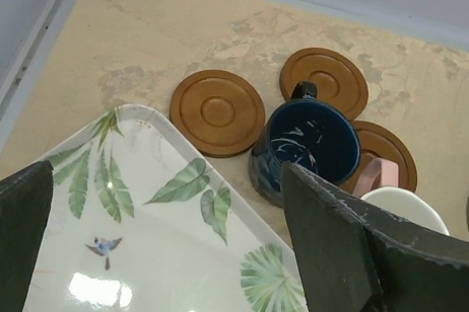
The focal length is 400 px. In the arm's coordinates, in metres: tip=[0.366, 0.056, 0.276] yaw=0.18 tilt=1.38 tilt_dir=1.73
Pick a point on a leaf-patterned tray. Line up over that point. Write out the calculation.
Leaf-patterned tray: at (156, 256)
Spot straight below the gripper: (147, 271)
Offset right in the picture ≈ 0.009 m
Offset up in the picture ≈ 0.014 m
Picture right, in the arm's axes = (cos(yaw), sin(yaw)) = (cos(0.18), sin(0.18)) = (0.984, 0.179)
Picture up, in the arm's axes = (-sin(yaw), cos(yaw)) = (-0.179, 0.984)
Move = offset right × picture right + offset up × picture up = 0.009 × (0.984, 0.179) + 0.014 × (-0.179, 0.984) = (0.006, 0.015) m
Target = tip + move = (0.366, 0.056) + (0.006, 0.015) = (0.372, 0.071) m
Length of the move = √(0.006² + 0.015²) = 0.016 m
Lined up to begin with (within 0.02 m)? 0.016 < 0.02, so yes
